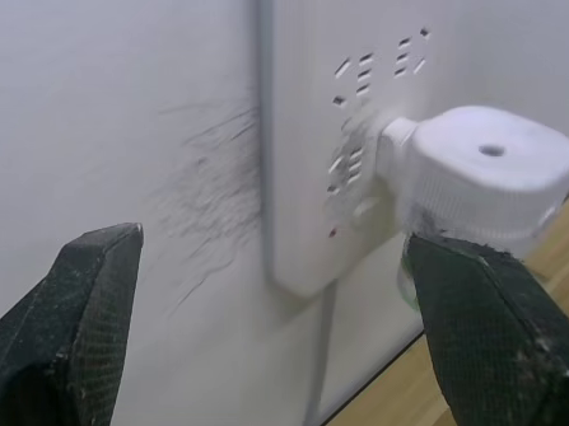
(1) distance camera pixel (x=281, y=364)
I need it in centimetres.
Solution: 28.9 cm, roughly.
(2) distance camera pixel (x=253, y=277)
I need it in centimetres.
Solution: 24.2 cm, roughly.
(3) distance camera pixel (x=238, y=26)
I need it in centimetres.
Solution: 17.9 cm, roughly.
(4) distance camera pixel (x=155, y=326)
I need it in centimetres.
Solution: 20.7 cm, roughly.
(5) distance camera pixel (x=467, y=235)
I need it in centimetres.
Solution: 19.2 cm, roughly.
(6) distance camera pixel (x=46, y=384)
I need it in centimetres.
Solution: 6.0 cm, roughly.
